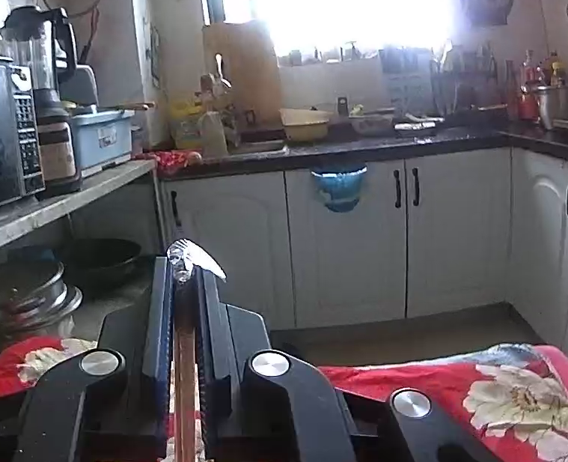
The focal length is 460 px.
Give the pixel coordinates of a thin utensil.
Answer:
(185, 388)

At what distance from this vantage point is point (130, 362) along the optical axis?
8.4cm

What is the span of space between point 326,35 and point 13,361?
1.873 metres

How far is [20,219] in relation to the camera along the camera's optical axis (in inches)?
27.85

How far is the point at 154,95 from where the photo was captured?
5.980 feet

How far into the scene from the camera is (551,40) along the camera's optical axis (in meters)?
1.771

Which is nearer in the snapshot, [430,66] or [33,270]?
[33,270]

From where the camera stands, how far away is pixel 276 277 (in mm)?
1624

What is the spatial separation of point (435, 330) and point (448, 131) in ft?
2.392

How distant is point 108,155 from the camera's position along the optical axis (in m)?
1.264

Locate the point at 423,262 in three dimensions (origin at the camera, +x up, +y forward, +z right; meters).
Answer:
(-0.122, 1.595, 0.503)

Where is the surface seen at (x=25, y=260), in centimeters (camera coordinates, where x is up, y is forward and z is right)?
(-8.6, 94.9, -59.1)

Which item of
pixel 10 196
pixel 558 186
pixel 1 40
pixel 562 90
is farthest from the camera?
pixel 562 90

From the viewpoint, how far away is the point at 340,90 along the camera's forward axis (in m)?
1.977

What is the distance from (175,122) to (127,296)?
96.8 cm

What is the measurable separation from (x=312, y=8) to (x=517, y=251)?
1.375 metres

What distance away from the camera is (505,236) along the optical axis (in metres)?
1.565

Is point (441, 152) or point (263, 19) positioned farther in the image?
point (263, 19)
